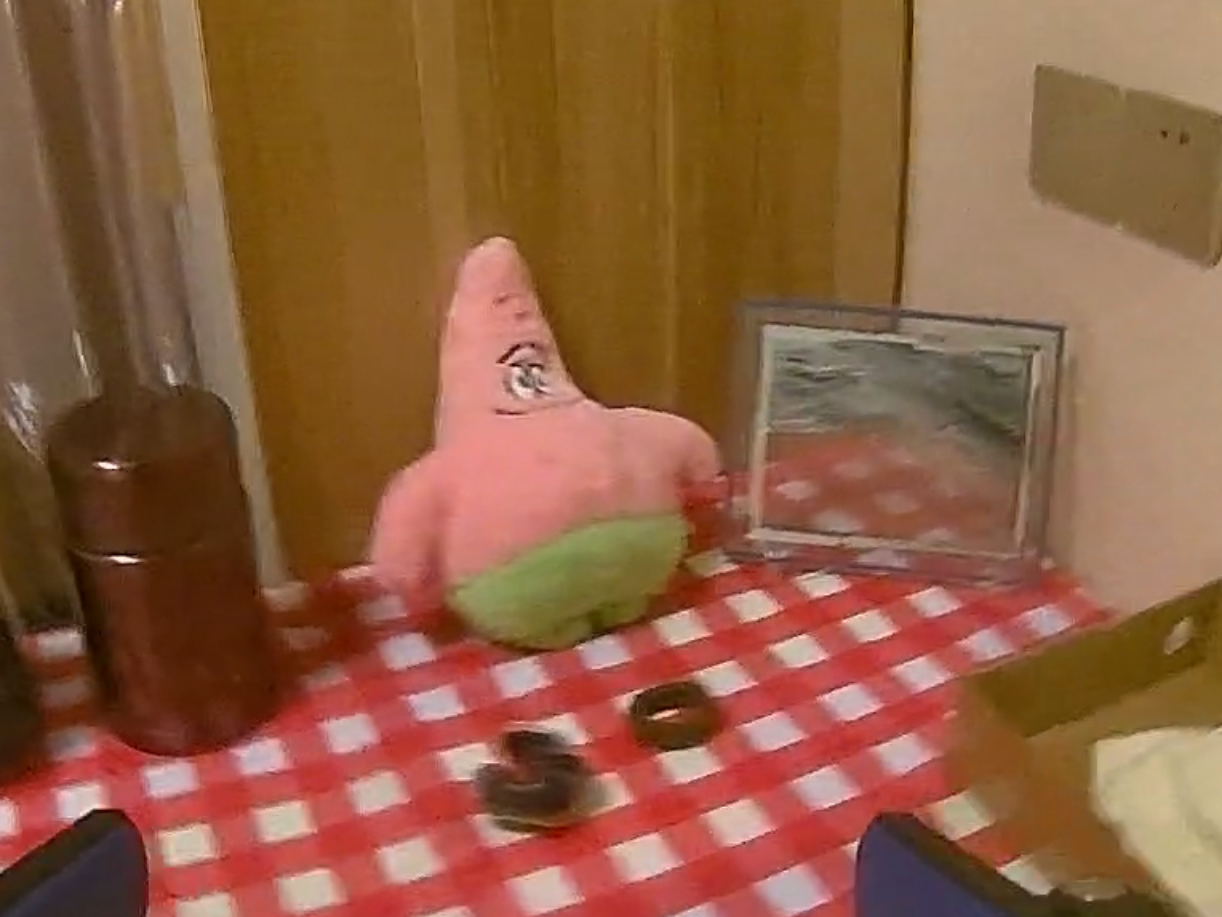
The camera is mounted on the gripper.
I'm curious how wide the brown metal canister is. A rough figure will do. Answer in a sentence. The real width of the brown metal canister is roughly 10 centimeters.
What's your best estimate of how long the brown metal canister is? A rough figure will do. Answer in a sentence. Based on the photo, the length of the brown metal canister is estimated at 21 centimeters.
Let me know the depth of the brown metal canister. A rough figure will do. Answer in a sentence. The distance from the camera to the brown metal canister is 61 centimeters.
